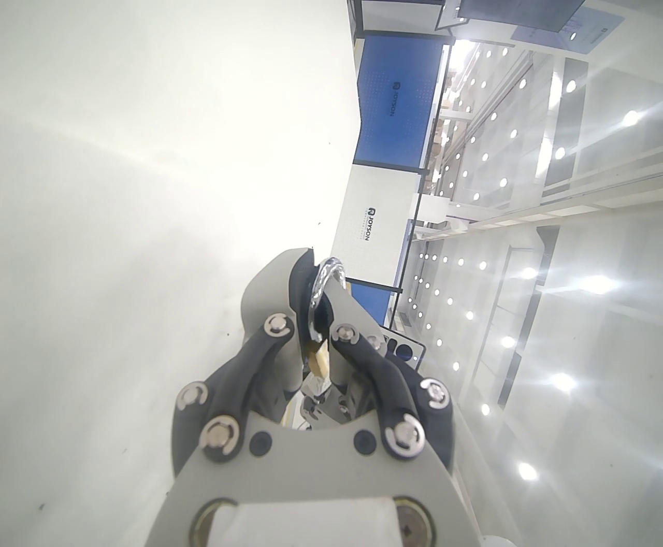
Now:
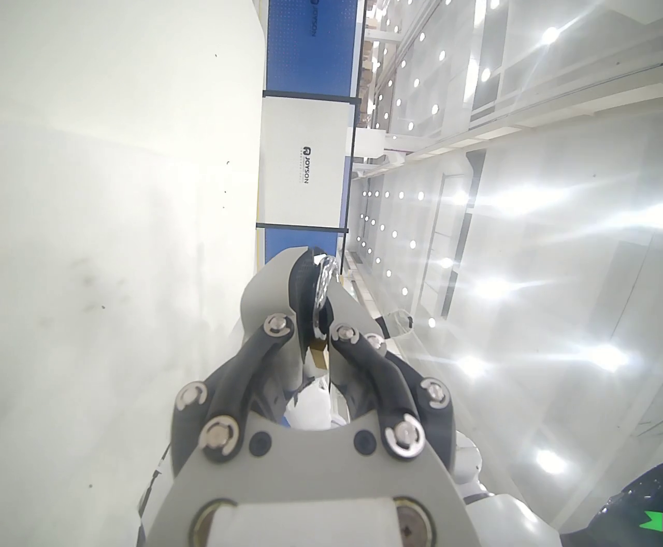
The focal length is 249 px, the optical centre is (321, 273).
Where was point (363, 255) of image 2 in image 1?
[413, 318]
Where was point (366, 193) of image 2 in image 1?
[423, 256]
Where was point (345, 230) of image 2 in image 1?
[398, 290]
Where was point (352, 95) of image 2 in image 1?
[421, 166]
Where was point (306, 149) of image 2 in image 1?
[371, 210]
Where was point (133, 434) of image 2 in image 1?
hidden
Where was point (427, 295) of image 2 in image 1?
[482, 375]
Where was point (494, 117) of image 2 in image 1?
[569, 195]
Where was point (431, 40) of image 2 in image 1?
[503, 119]
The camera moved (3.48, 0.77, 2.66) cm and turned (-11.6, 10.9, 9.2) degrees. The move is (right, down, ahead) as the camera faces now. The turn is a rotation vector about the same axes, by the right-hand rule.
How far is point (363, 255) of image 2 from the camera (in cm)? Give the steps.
Same point in image 1: (413, 318)
Lens distortion: small
Corrected for the turn = (413, 318) rotated by (11.6, -10.9, -9.2) degrees = (363, 256)
Parallax in y = 256 - 255 = 1 px, too small to triangulate
Estimated depth ≈ 760.9 cm
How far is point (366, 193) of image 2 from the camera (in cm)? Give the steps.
Same point in image 1: (423, 256)
Lens distortion: small
Corrected for the turn = (423, 256) rotated by (11.6, -10.9, -9.2) degrees = (366, 194)
Parallax in y = 194 - 193 = 1 px, too small to triangulate
Estimated depth ≈ 702.4 cm
